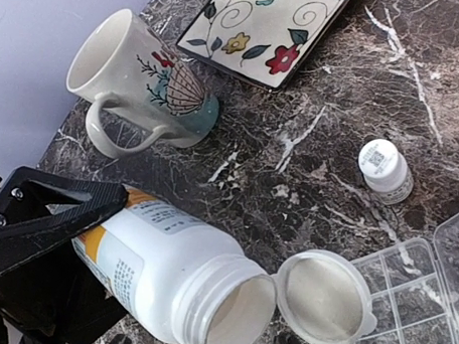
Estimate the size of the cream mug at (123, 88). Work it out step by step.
Real size ≈ 14.9 cm
Opposite edges: (81, 46), (182, 147)
Size in pixels = sqrt((182 - 81)^2 + (147 - 46)^2) = 143 px
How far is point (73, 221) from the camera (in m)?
0.143
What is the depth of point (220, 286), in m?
0.106
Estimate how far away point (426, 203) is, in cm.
19.9
